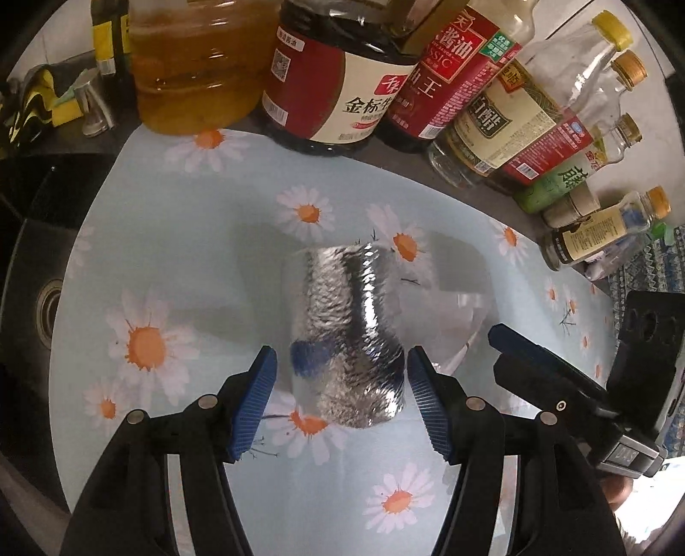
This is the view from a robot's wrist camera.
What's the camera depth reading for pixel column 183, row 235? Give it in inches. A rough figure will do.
6
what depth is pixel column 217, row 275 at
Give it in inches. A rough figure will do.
6
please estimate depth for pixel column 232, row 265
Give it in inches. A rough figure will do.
6
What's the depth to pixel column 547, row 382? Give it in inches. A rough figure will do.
3
